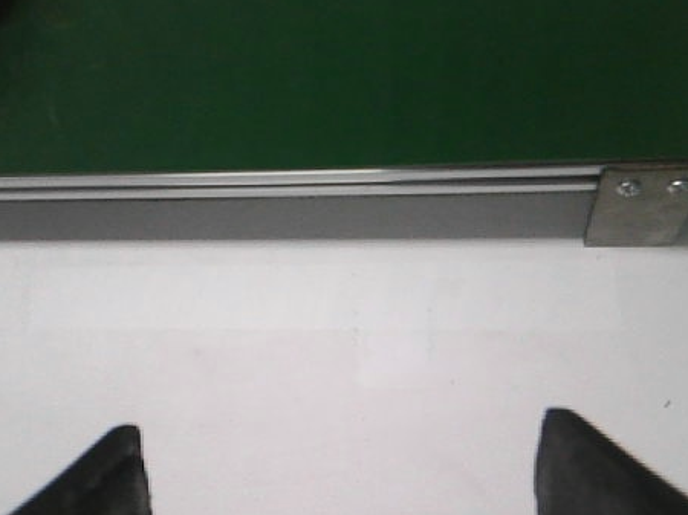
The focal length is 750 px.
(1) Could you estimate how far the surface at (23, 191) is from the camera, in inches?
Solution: 12.0 inches or so.
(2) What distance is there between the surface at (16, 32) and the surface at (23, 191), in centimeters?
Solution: Roughly 6.7 centimeters in a straight line.
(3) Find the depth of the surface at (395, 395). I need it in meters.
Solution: I'd estimate 0.311 meters.
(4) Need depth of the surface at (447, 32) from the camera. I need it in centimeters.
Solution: It's about 28.0 centimeters away.
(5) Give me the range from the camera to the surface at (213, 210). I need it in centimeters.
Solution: The surface at (213, 210) sits about 35.4 centimeters away.
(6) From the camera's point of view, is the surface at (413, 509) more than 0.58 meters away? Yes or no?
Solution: no
